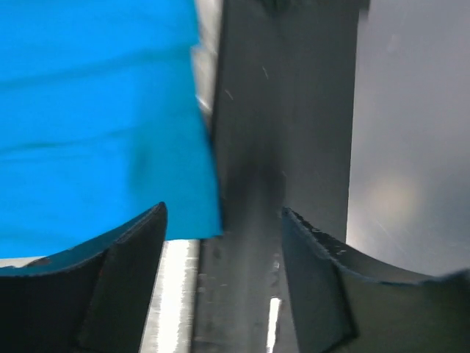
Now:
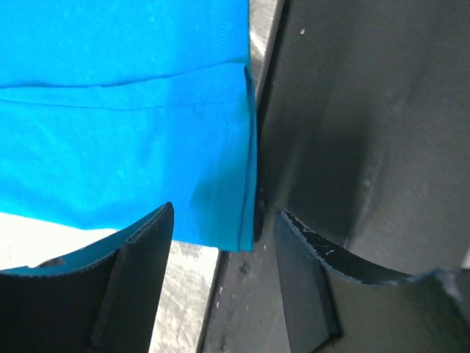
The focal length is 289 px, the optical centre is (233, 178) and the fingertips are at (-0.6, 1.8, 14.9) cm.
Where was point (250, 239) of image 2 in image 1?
[218, 226]
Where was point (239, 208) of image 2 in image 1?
[209, 204]
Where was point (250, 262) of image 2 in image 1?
[219, 246]
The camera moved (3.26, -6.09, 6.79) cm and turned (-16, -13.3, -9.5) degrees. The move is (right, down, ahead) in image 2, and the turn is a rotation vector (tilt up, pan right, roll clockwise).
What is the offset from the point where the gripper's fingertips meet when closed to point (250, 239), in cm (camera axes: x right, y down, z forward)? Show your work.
In image 1: (218, 226)
Lens distortion: small
Corrected for the turn = (218, 226) rotated by (16, 13.3, 9.5) degrees = (285, 147)
Disparity in y = 147 - 239 = -92 px
Pixels from centre = 147 - 178 = -31 px
Depth = (focal length * move down - pixels from centre * move ahead) / disparity = (289 * (-6.09) - (-31) * 6.79) / (-92) = (-1760.01 - (-210.49)) / (-92) = -1549.52 / (-92) = 16.8 cm
Right of the camera = (x - centre x) * depth / focal length = (250 - 233) * 16.8 / 289 = 1.0 cm
Down from the camera = (y - centre y) * depth / focal length = (239 - 178) * 16.8 / 289 = 3.5 cm
From the fingertips = (right, down, depth) - fingertips = (1.0, 3.5, 16.8) - (-0.6, 1.8, 14.9) = (1.6, 1.7, 1.9) cm
Between the fingers? no
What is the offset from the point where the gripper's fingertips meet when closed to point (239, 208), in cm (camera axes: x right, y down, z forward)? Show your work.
In image 1: (209, 204)
Lens distortion: small
Corrected for the turn = (209, 204) rotated by (16, 13.3, 9.5) degrees = (280, 124)
Disparity in y = 124 - 208 = -84 px
Pixels from centre = 124 - 178 = -54 px
Depth = (focal length * move down - pixels from centre * move ahead) / disparity = (289 * (-6.09) - (-54) * 6.79) / (-84) = (-1760.01 - (-366.66)) / (-84) = -1393.35 / (-84) = 16.6 cm
Right of the camera = (x - centre x) * depth / focal length = (239 - 233) * 16.6 / 289 = 0.3 cm
Down from the camera = (y - centre y) * depth / focal length = (208 - 178) * 16.6 / 289 = 1.7 cm
From the fingertips = (right, down, depth) - fingertips = (0.3, 1.7, 16.6) - (-0.6, 1.8, 14.9) = (0.9, -0.1, 1.7) cm
Between the fingers? maybe
